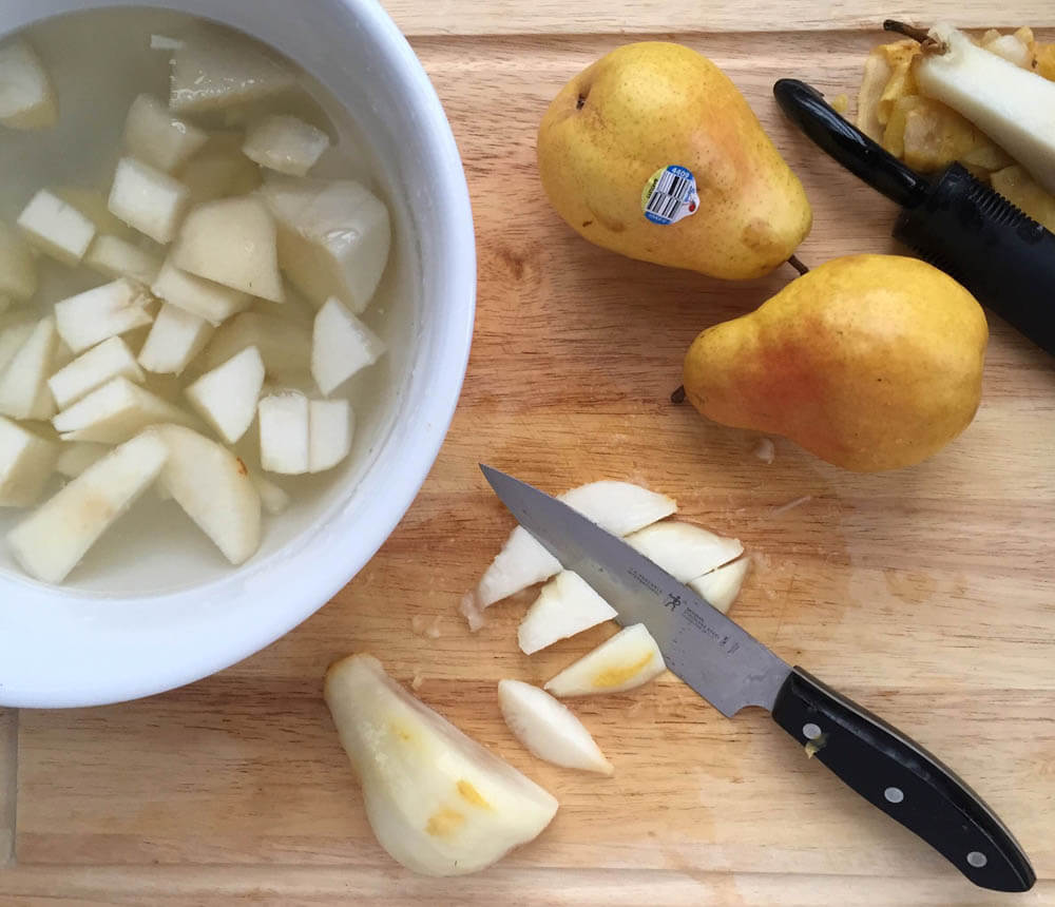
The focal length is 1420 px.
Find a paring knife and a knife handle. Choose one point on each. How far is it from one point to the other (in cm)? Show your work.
Paring knife: at (780, 693), depth ~ 43.6 cm
Knife handle: at (903, 782), depth ~ 42.9 cm
Offset in the image plane ~ 4.4 cm
Depth offset = 43.6 - 42.9 = 0.7 cm
Distance = sqrt(offset in the image plane**2 + depth offset**2) = sqrt(4.4**2 + 0.7**2) = 4.5 cm
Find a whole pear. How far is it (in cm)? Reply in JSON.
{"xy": [849, 363], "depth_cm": 39.9}
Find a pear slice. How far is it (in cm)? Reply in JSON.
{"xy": [429, 777], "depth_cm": 42.8}
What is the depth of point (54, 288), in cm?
41.1
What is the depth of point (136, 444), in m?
0.398
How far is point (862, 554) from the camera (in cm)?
44.7
